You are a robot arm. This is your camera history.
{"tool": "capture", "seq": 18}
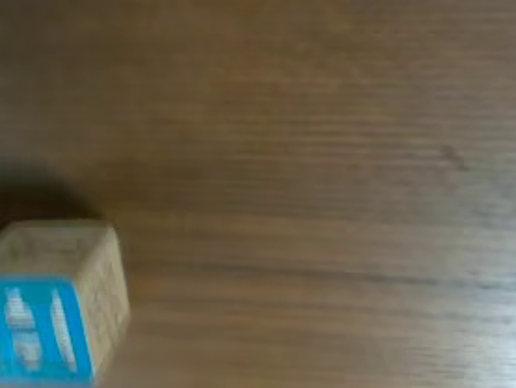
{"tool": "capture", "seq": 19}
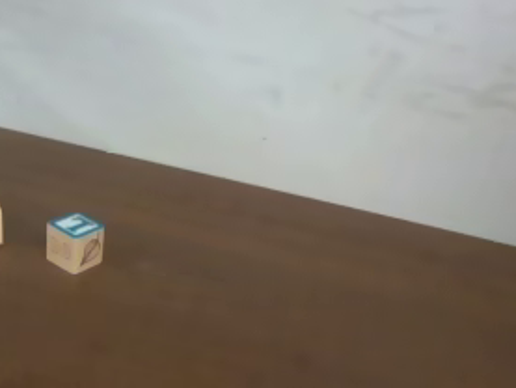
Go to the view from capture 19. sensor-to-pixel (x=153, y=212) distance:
21 in.
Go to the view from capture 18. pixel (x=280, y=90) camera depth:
6 in.
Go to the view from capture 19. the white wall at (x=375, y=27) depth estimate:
22 in.
